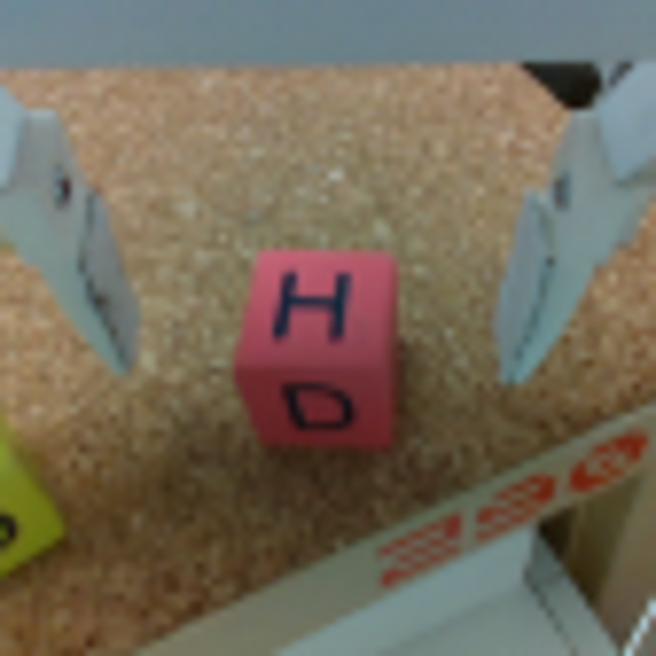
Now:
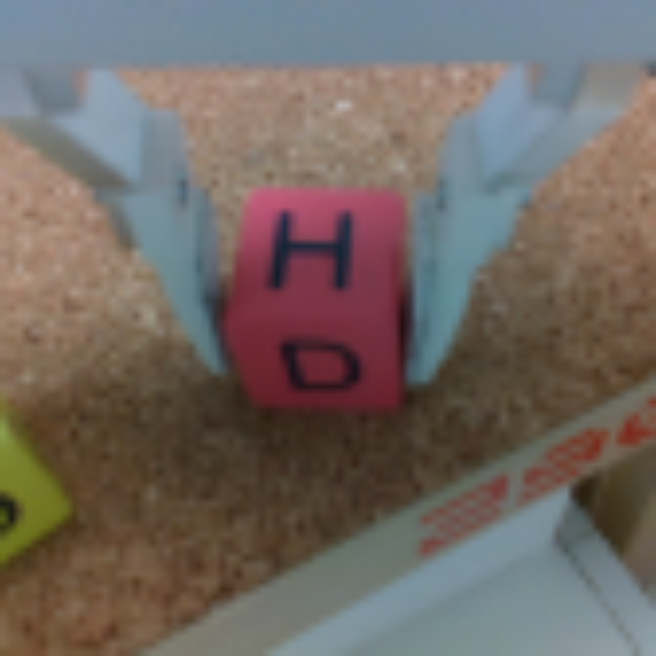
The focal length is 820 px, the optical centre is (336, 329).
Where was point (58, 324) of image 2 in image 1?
[66, 363]
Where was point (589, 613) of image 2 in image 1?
out of view
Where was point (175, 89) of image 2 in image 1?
[186, 156]
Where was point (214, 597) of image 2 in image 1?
[185, 614]
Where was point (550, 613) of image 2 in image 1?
[520, 654]
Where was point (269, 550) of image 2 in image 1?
[237, 573]
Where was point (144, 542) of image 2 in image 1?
[127, 562]
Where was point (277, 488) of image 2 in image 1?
[249, 517]
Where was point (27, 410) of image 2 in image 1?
[33, 440]
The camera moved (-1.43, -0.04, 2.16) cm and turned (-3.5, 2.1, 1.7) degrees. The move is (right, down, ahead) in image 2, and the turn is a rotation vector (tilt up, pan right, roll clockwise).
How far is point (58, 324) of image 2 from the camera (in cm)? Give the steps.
Match in image 1: (66, 363)
Lens distortion: small
Without the rotation = (66, 363) rotated by (3.5, -2.1, -1.7) degrees = (33, 322)
Shift in x = 33 − 58 = -25 px
Pixels from centre = 33 − 336 = -303 px
Depth = (focal length × move right − pixels from centre × move ahead) ÷ shift = (820 × (-1.43) − (-303) × 2.16) ÷ (-25) = (-1172.6 − (-654.48)) ÷ (-25) = -518.12 ÷ (-25) = 20.7 cm
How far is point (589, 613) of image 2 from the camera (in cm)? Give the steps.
Match in image 1: out of view, so can't triangulate
Depth ≈ 26.5 cm
